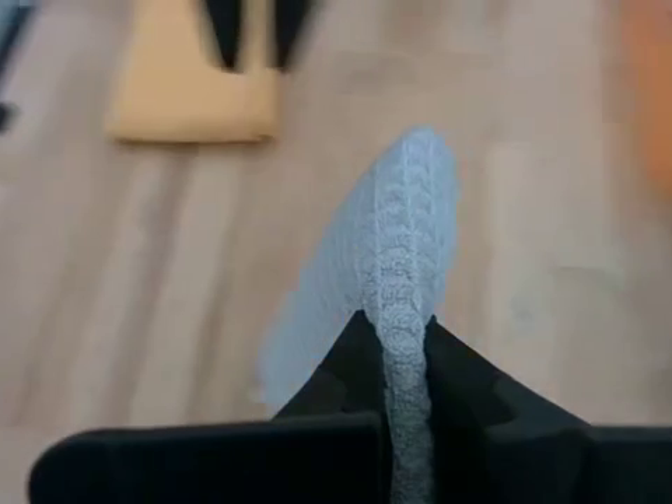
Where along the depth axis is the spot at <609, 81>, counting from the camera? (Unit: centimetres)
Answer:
~37.3 centimetres
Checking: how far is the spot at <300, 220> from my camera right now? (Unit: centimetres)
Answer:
~34.3 centimetres
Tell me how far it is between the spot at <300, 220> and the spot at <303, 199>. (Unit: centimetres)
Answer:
~1.7 centimetres
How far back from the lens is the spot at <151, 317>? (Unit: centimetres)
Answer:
~32.4 centimetres
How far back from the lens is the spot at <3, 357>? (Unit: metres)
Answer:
~0.319 metres
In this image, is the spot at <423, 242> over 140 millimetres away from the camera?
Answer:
nope
